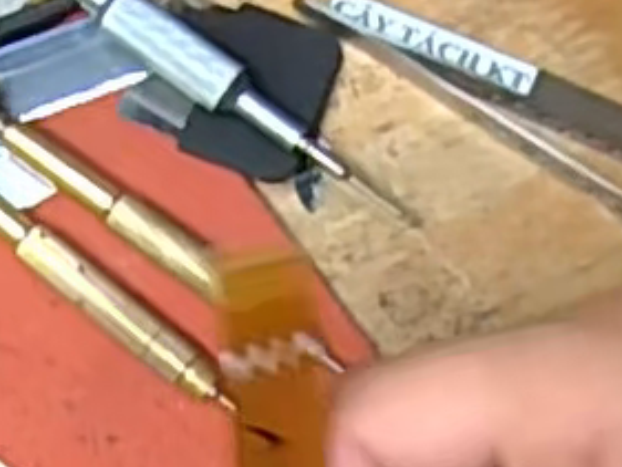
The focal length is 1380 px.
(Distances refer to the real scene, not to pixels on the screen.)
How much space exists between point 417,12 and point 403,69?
0.01m

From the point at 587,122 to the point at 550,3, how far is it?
3.0 centimetres

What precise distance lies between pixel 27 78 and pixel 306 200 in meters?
0.07

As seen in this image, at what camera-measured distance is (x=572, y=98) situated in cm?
31.1

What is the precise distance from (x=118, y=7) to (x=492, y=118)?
8.6cm

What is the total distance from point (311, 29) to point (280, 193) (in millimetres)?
39

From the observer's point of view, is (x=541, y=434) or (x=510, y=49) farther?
(x=510, y=49)

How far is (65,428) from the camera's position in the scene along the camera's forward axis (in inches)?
11.09

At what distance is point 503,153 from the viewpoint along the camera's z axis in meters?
0.31

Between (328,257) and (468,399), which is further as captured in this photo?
(328,257)

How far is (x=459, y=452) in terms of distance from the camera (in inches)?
8.43

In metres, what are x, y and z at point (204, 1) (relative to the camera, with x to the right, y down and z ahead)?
(-0.024, -0.053, 0.313)

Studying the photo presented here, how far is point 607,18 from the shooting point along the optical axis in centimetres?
31.7

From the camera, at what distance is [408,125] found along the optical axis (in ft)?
1.01

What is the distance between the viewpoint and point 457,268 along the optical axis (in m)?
0.30

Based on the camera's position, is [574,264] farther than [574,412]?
Yes

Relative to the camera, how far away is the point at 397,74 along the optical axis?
12.22 inches

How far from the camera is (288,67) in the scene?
30.9 centimetres

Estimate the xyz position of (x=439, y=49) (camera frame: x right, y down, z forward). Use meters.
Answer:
(0.029, -0.041, 0.311)

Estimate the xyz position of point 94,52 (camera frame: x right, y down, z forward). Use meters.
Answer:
(-0.049, -0.041, 0.309)

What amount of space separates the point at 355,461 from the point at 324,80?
113mm
